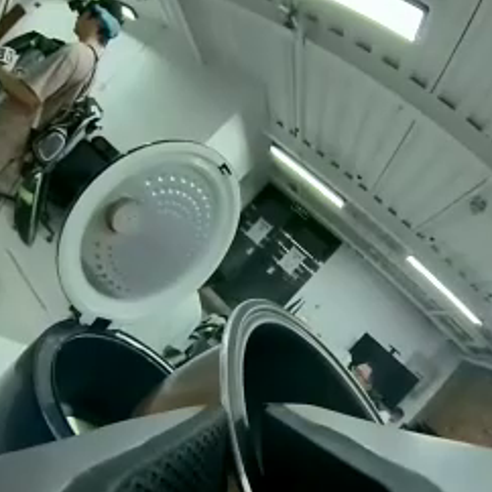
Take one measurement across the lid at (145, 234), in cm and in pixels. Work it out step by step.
Physical size ~ 26.1 cm
Edge pixels: (75, 306), (223, 157)
Apparent size = sqrt((223 - 75)**2 + (306 - 157)**2) = 210 px
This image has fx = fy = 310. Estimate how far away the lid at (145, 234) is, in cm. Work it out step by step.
Distance from the camera = focal length * physical size / apparent size = 310 * 26.1 / 210 = 38.5 cm
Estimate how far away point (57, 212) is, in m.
2.873
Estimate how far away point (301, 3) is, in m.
1.957
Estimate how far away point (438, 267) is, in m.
3.494
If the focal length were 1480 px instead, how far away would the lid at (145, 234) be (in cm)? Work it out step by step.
Distance from the camera = focal length * physical size / apparent size = 1480 * 26.1 / 210 = 183.9 cm
